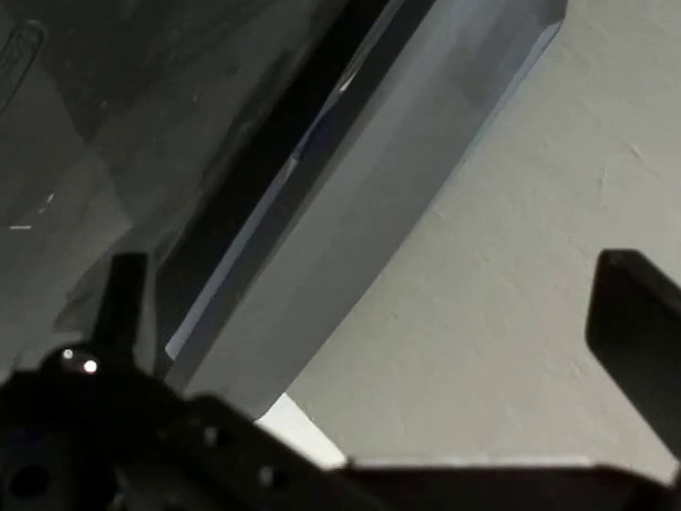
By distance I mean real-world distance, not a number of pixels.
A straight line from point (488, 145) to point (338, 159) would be 29.9 centimetres long.
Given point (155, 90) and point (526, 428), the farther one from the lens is point (526, 428).
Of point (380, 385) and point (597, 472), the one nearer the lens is point (597, 472).
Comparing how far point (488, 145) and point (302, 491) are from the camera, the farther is point (488, 145).
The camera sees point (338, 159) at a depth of 52.5 centimetres.
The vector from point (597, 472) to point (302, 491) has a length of 3.8 centimetres.
